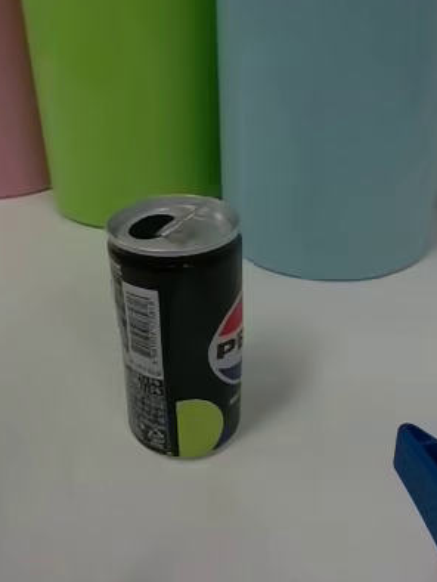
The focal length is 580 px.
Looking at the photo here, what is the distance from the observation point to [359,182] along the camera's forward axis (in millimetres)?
349

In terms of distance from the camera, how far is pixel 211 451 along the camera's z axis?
25.7 centimetres

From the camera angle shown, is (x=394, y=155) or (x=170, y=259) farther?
(x=394, y=155)

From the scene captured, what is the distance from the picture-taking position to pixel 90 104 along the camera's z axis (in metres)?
0.402

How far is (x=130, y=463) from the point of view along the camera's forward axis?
25.2 cm

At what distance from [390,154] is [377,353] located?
4.57 inches

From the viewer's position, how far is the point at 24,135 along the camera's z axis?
488 millimetres

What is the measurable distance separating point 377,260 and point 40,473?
0.243 m

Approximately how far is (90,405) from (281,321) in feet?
0.406

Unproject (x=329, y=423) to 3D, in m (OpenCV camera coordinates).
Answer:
(0.051, 0.061, 0.274)

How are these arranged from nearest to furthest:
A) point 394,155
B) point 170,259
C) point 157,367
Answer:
point 170,259, point 157,367, point 394,155

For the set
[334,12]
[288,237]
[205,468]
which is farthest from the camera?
[288,237]

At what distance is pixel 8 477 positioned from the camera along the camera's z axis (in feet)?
0.800

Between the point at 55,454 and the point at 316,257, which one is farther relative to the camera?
the point at 316,257

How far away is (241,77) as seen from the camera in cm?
34.4

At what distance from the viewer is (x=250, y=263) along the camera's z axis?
0.405 meters

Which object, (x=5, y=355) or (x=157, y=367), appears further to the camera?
(x=5, y=355)

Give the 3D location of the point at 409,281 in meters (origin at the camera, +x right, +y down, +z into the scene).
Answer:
(0.123, -0.006, 0.384)

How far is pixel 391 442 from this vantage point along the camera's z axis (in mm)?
263

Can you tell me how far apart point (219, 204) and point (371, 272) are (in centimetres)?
17.9

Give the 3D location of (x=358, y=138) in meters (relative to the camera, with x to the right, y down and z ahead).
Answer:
(0.079, -0.087, 0.335)

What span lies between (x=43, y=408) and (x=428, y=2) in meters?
0.282

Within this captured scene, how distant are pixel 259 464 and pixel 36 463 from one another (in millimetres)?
97
